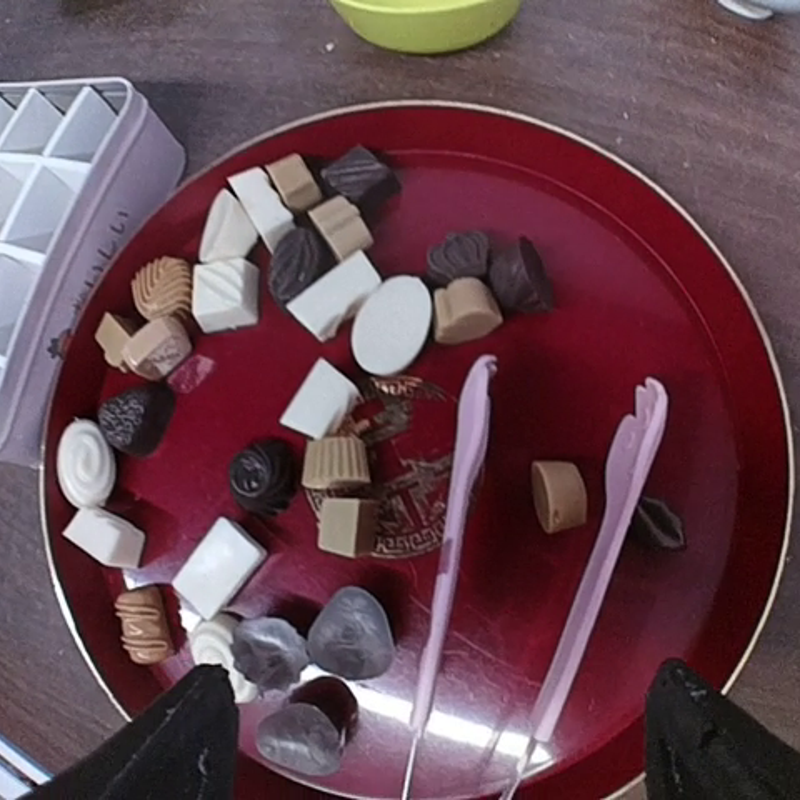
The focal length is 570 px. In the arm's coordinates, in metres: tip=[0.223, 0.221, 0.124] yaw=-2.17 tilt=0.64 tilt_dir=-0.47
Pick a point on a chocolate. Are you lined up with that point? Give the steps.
Chocolate: pixel (522, 287)
Where the gripper would land if it went straight down: (465, 608)
Error right in the picture ≈ 0.025 m
Error up in the picture ≈ 0.115 m
Picture right, in the arm's axes = (cos(yaw), sin(yaw)) = (cos(-2.17), sin(-2.17)) = (-0.564, -0.826)
Picture up, in the arm's axes = (-sin(yaw), cos(yaw)) = (0.826, -0.564)
Move = error right × picture right + error up × picture up = 0.025 × (-0.564, -0.826) + 0.115 × (0.826, -0.564) = (0.081, -0.086) m
New position = tip + move = (0.223, 0.221) + (0.081, -0.086) = (0.304, 0.135) m
Distance to move = √(0.081² + (-0.086)²) = 0.118 m
Lined up (within 0.02 m)? 0.118 ≥ 0.02, so no
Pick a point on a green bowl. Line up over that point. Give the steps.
Green bowl: pixel (410, 25)
Where the gripper would land if it went straight down: (465, 608)
Error right in the picture ≈ -0.013 m
Error up in the picture ≈ 0.239 m
Picture right, in the arm's axes = (cos(yaw), sin(yaw)) = (cos(-2.17), sin(-2.17)) = (-0.564, -0.826)
Picture up, in the arm's axes = (-sin(yaw), cos(yaw)) = (0.826, -0.564)
Move = error right × picture right + error up × picture up = -0.013 × (-0.564, -0.826) + 0.239 × (0.826, -0.564) = (0.205, -0.124) m
New position = tip + move = (0.223, 0.221) + (0.205, -0.124) = (0.428, 0.097) m
Distance to move = √(0.205² + (-0.124)²) = 0.240 m
Lined up before the move (within 0.02 m)? 0.240 ≥ 0.02, so no
